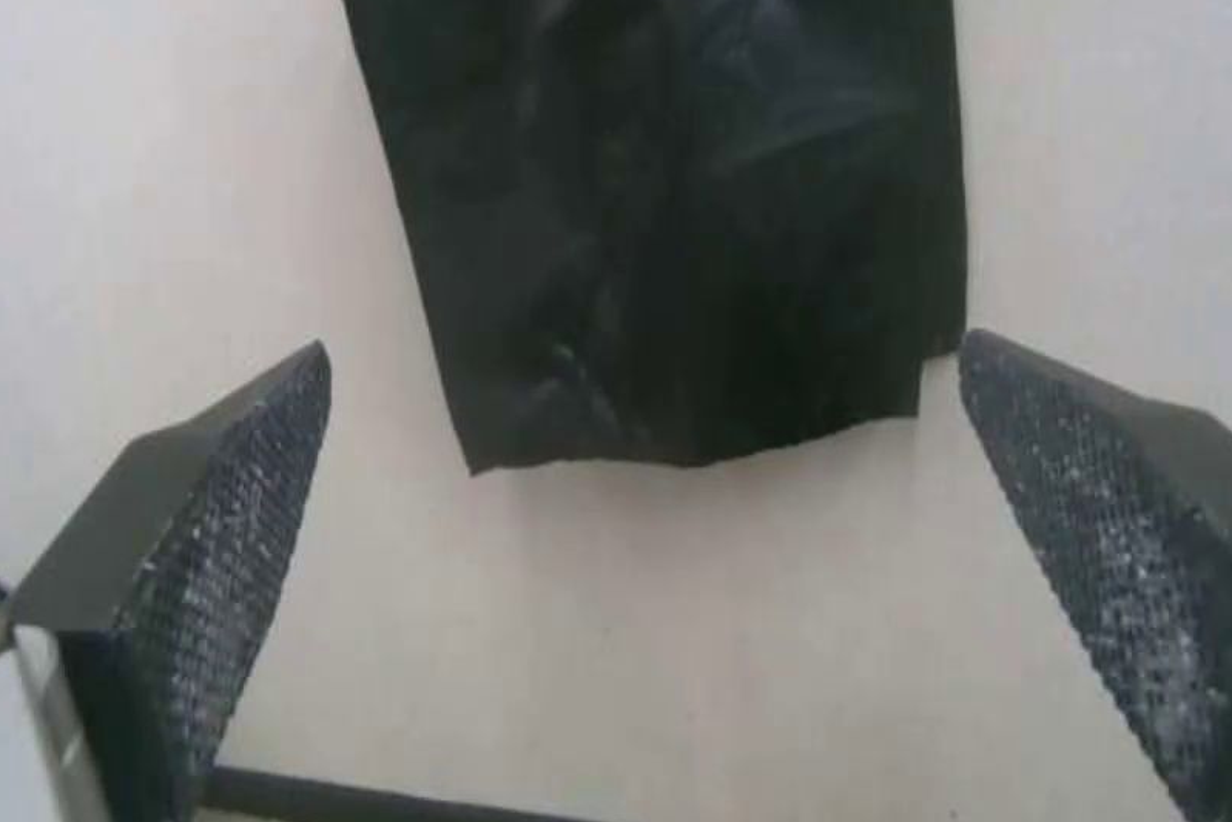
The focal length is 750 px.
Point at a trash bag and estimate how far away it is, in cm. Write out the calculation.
Position in the image: (651, 14)
Edge pixels: (381, 135), (957, 99)
Apparent span = sqrt((957 - 381)**2 + (135 - 99)**2) = 577 px
True span ~ 31.1 cm
Distance from the camera = focal length * true span / apparent span = 750 * 31.1 / 577 = 40.4 cm
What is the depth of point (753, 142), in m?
0.38
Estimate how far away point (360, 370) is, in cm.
59.3
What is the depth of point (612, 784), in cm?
70.1
